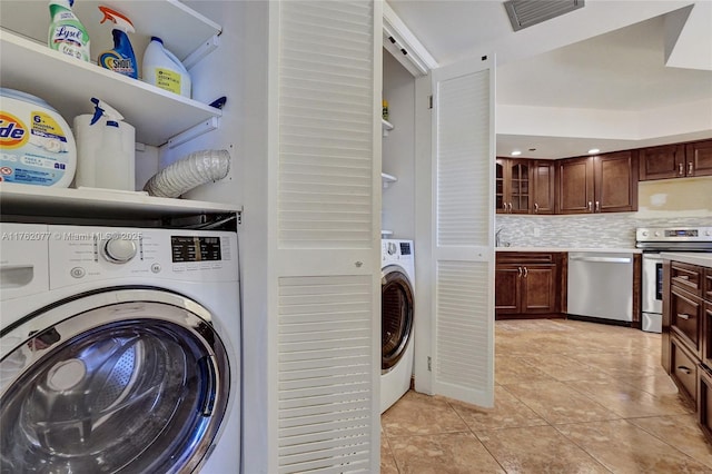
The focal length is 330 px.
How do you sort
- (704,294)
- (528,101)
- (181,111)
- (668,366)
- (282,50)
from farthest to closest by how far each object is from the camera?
(528,101) > (668,366) > (704,294) > (181,111) > (282,50)

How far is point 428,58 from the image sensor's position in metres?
2.00

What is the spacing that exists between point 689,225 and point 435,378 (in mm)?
4042

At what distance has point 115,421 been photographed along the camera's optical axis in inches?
35.6

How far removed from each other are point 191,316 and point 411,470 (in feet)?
3.57

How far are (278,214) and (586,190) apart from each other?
15.4 feet

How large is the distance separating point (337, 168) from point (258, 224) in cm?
29

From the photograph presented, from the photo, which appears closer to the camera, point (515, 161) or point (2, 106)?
point (2, 106)

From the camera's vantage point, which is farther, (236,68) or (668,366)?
(668,366)

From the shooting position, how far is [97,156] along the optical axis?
98 centimetres

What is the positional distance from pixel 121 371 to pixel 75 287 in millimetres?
322

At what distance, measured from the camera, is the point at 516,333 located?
11.5 ft

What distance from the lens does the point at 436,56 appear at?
2.05 metres

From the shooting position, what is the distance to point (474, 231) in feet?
6.29

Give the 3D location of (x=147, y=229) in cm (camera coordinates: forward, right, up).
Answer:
(88, -56, 2)

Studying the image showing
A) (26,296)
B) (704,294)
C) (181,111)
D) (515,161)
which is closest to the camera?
(26,296)

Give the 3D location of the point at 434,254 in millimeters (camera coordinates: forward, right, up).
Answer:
(2023, 484, -106)

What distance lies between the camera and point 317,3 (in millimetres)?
989

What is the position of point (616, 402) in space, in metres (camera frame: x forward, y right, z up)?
(1.92, 1.53, -0.97)

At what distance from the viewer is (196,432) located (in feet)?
3.01

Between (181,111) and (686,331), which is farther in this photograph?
(686,331)

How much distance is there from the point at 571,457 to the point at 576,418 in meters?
0.40

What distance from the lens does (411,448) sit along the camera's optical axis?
1478 mm
